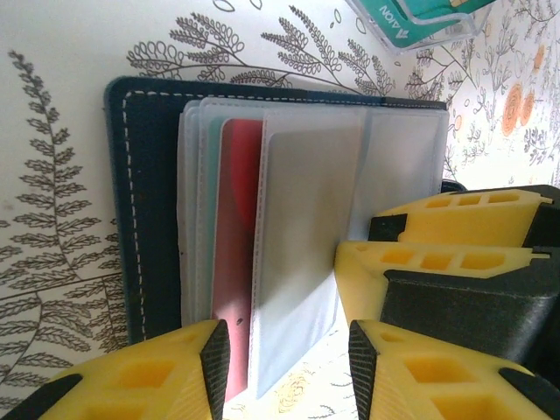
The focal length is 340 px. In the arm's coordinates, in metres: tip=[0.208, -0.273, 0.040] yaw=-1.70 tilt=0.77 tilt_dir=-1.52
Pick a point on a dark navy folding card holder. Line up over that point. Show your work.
Dark navy folding card holder: at (144, 220)
Spot straight below the gripper: (258, 314)
Offset right in the image ~ -0.026 m
Offset up in the image ~ 0.036 m
Image right, in the arm's axes = (cos(yaw), sin(yaw)) = (cos(-1.70), sin(-1.70)) = (-0.129, -0.992)
Image up, in the arm's axes = (-sin(yaw), cos(yaw)) = (0.992, -0.129)
Move = offset right * image right + offset up * image up = -0.026 * (-0.129, -0.992) + 0.036 * (0.992, -0.129) = (0.039, 0.021) m
New position = tip + move = (0.208, -0.273) + (0.039, 0.021) = (0.247, -0.252) m
Length of the move = sqrt(0.039**2 + 0.021**2) = 0.044 m
Lined up to begin with (within 0.02 m)? 0.044 >= 0.02, so no
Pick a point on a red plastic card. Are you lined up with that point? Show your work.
Red plastic card: at (238, 262)
Spot straight below the gripper: (258, 314)
Offset right in the image ~ -0.006 m
Offset up in the image ~ 0.019 m
Image right, in the arm's axes = (cos(yaw), sin(yaw)) = (cos(-1.70), sin(-1.70)) = (-0.129, -0.992)
Image up, in the arm's axes = (-sin(yaw), cos(yaw)) = (0.992, -0.129)
Move = offset right * image right + offset up * image up = -0.006 * (-0.129, -0.992) + 0.019 * (0.992, -0.129) = (0.020, 0.004) m
New position = tip + move = (0.208, -0.273) + (0.020, 0.004) = (0.228, -0.269) m
Length of the move = sqrt(0.020**2 + 0.004**2) = 0.02040 m
Lined up (within 0.02 m)? 0.02040 >= 0.02, so no
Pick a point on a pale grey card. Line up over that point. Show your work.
Pale grey card: at (302, 236)
Spot straight below the gripper: (258, 314)
Offset right in the image ~ 0.021 m
Offset up in the image ~ 0.019 m
Image right, in the arm's axes = (cos(yaw), sin(yaw)) = (cos(-1.70), sin(-1.70)) = (-0.129, -0.992)
Image up, in the arm's axes = (-sin(yaw), cos(yaw)) = (0.992, -0.129)
Move = offset right * image right + offset up * image up = 0.021 * (-0.129, -0.992) + 0.019 * (0.992, -0.129) = (0.016, -0.023) m
New position = tip + move = (0.208, -0.273) + (0.016, -0.023) = (0.224, -0.296) m
Length of the move = sqrt(0.016**2 + (-0.023)**2) = 0.028 m
Lined up to begin with (within 0.02 m)? 0.028 >= 0.02, so no
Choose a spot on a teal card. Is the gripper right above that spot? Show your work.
Teal card: at (420, 22)
Spot straight below the gripper: (258, 314)
Offset right in the image ~ 0.074 m
Offset up in the image ~ 0.086 m
Image right, in the arm's axes = (cos(yaw), sin(yaw)) = (cos(-1.70), sin(-1.70)) = (-0.129, -0.992)
Image up, in the arm's axes = (-sin(yaw), cos(yaw)) = (0.992, -0.129)
Move = offset right * image right + offset up * image up = 0.074 * (-0.129, -0.992) + 0.086 * (0.992, -0.129) = (0.076, -0.085) m
New position = tip + move = (0.208, -0.273) + (0.076, -0.085) = (0.284, -0.358) m
Length of the move = sqrt(0.076**2 + (-0.085)**2) = 0.114 m
Lined up (within 0.02 m)? 0.114 >= 0.02, so no
